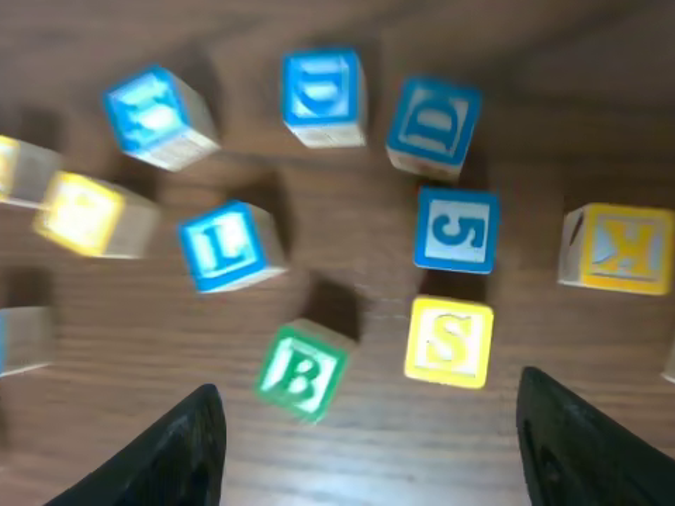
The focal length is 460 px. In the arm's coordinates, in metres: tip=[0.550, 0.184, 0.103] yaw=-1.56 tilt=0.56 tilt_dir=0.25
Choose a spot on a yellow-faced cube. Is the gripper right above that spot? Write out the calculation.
Yellow-faced cube: at (450, 335)
Going straight down, the gripper lands at: (394, 356)
Offset right in the picture ≈ 0.023 m
Offset up in the picture ≈ 0.012 m
Picture right, in the arm's axes = (cos(yaw), sin(yaw)) = (cos(-1.56), sin(-1.56)) = (0.011, -1.000)
Picture up, in the arm's axes = (-sin(yaw), cos(yaw)) = (1.000, 0.011)
Move = offset right × picture right + offset up × picture up = 0.023 × (0.011, -1.000) + 0.012 × (1.000, 0.011) = (0.012, -0.023) m
New position = tip + move = (0.550, 0.184) + (0.012, -0.023) = (0.562, 0.161) m
Length of the move = √(0.012² + (-0.023)²) = 0.026 m
Lined up (within 0.02 m)? 0.026 ≥ 0.02, so no
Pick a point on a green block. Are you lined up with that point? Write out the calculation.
Green block: at (303, 367)
Going straight down, the gripper lands at: (394, 356)
Offset right in the picture ≈ -0.033 m
Offset up in the picture ≈ -0.002 m
Picture right, in the arm's axes = (cos(yaw), sin(yaw)) = (cos(-1.56), sin(-1.56)) = (0.011, -1.000)
Picture up, in the arm's axes = (-sin(yaw), cos(yaw)) = (1.000, 0.011)
Move = offset right × picture right + offset up × picture up = -0.033 × (0.011, -1.000) + (-0.002) × (1.000, 0.011) = (-0.002, 0.033) m
New position = tip + move = (0.550, 0.184) + (-0.002, 0.033) = (0.548, 0.217) m
Length of the move = √((-0.002)² + 0.033²) = 0.033 m
Lined up (within 0.02 m)? 0.033 ≥ 0.02, so no
